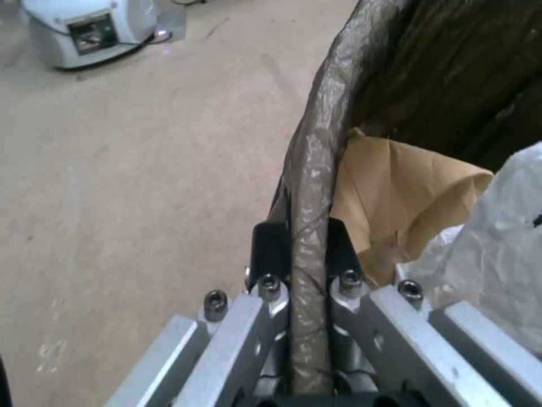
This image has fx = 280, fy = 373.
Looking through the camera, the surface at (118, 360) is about 53.3 centimetres away.
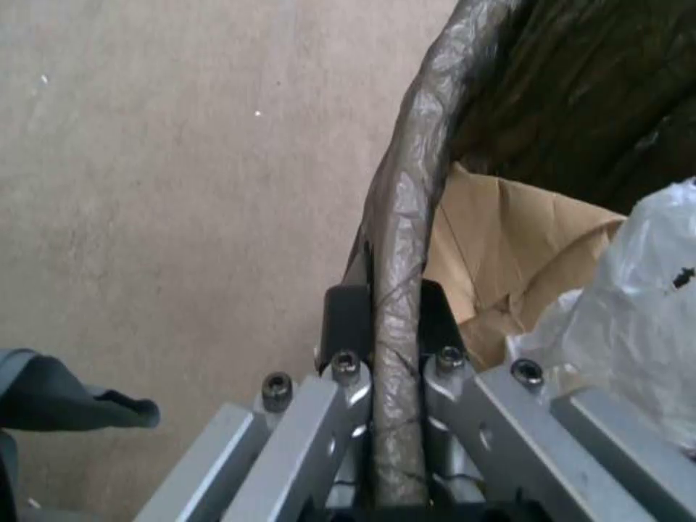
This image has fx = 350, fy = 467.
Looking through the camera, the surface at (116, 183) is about 53.7 centimetres away.
